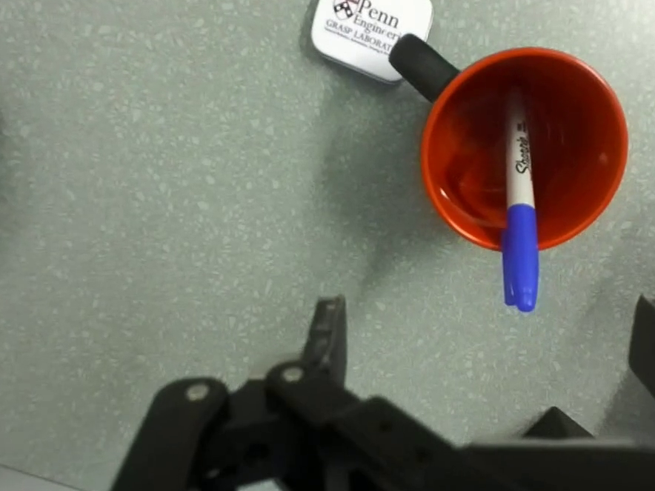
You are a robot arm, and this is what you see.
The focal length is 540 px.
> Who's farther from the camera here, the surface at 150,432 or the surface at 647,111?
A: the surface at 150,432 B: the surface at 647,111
B: the surface at 647,111
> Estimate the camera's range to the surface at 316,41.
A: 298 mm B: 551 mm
A: 298 mm
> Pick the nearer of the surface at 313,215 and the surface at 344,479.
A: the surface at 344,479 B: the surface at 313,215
A: the surface at 344,479
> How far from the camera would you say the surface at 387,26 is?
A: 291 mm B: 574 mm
A: 291 mm
